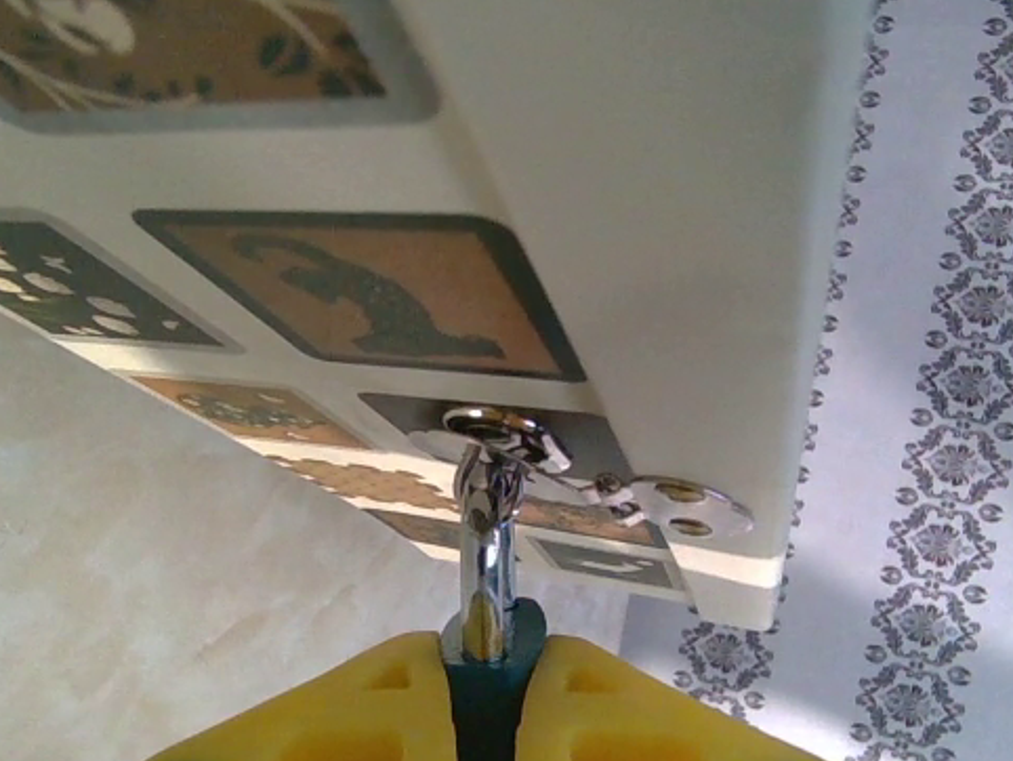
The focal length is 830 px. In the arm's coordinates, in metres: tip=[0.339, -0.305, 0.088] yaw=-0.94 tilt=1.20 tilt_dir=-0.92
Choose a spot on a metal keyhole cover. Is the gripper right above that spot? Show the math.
Metal keyhole cover: pixel (673, 497)
Spot straight below the gripper: (28, 546)
Offset right in the picture ≈ 0.016 m
Offset up in the picture ≈ 0.020 m
Picture right, in the arm's axes = (cos(yaw), sin(yaw)) = (cos(-0.94), sin(-0.94)) = (0.590, -0.808)
Picture up, in the arm's axes = (-sin(yaw), cos(yaw)) = (0.808, 0.590)
Move = offset right × picture right + offset up × picture up = 0.016 × (0.590, -0.808) + 0.020 × (0.808, 0.590) = (0.026, -0.001) m
Goal = tip + move = (0.339, -0.305) + (0.026, -0.001) = (0.365, -0.306) m
Length of the move = √(0.026² + (-0.001)²) = 0.026 m
Lined up (within 0.02 m)? 0.026 ≥ 0.02, so no
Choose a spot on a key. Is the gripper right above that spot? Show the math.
Key: pixel (488, 577)
Spot straight below the gripper: (28, 546)
Offset right in the picture ≈ -0.001 m
Offset up in the picture ≈ 0.016 m (measured in the arm's xy plane; from this camera angle, the point appears below the landing spot)
Picture right, in the arm's axes = (cos(yaw), sin(yaw)) = (cos(-0.94), sin(-0.94)) = (0.590, -0.808)
Picture up, in the arm's axes = (-sin(yaw), cos(yaw)) = (0.808, 0.590)
Move = offset right × picture right + offset up × picture up = -0.001 × (0.590, -0.808) + 0.016 × (0.808, 0.590) = (0.012, 0.010) m
Goal = tip + move = (0.339, -0.305) + (0.012, 0.010) = (0.351, -0.295) m
Length of the move = √(0.012² + 0.010²) = 0.016 m
Lined up (within 0.02 m)? 0.016 < 0.02, so yes
